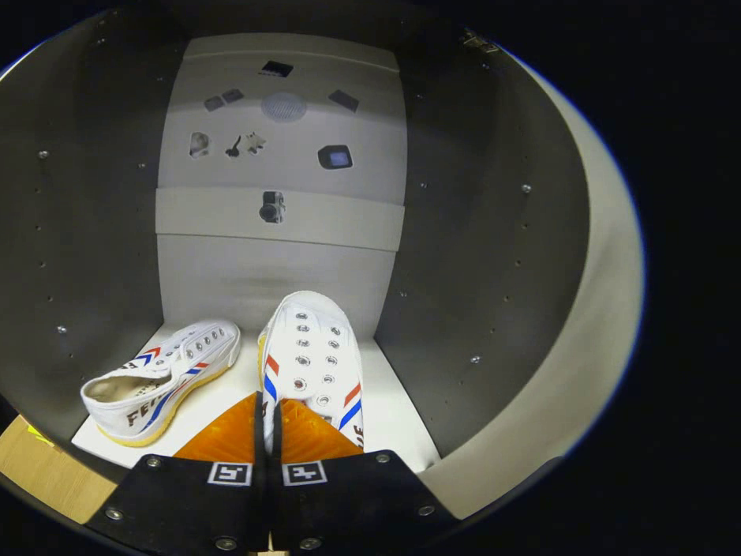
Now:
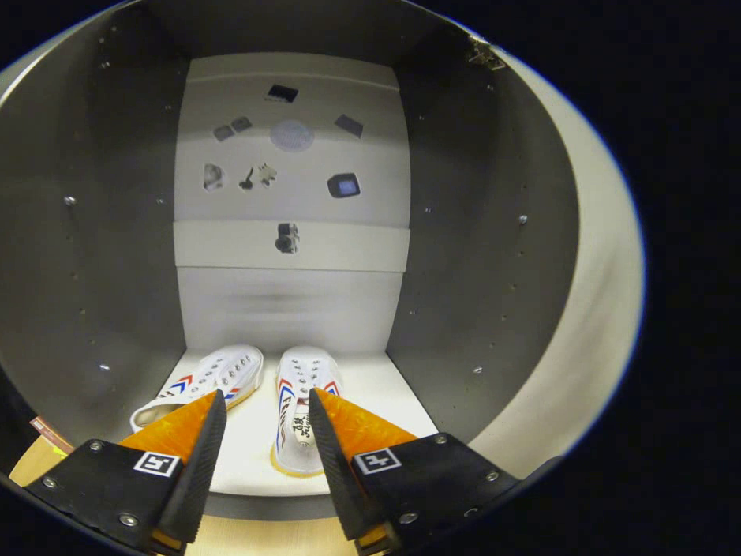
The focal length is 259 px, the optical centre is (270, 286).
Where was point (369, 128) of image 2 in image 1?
[365, 104]
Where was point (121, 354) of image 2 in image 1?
[88, 321]
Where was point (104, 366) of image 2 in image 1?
[61, 328]
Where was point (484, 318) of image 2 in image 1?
[482, 298]
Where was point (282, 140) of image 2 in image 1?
[273, 110]
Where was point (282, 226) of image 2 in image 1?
[268, 194]
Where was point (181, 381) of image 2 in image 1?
[147, 353]
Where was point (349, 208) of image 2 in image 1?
[341, 180]
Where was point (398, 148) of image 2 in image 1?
[395, 125]
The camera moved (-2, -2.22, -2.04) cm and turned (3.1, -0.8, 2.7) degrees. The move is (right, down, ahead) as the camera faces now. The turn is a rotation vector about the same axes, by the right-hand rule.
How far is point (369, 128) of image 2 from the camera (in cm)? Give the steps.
Same point in image 1: (365, 104)
Lens distortion: too large to triangulate
Estimated depth ≈ 28.7 cm
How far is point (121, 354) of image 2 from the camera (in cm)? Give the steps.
Same point in image 1: (88, 321)
Lens distortion: too large to triangulate
Estimated depth ≈ 21.6 cm
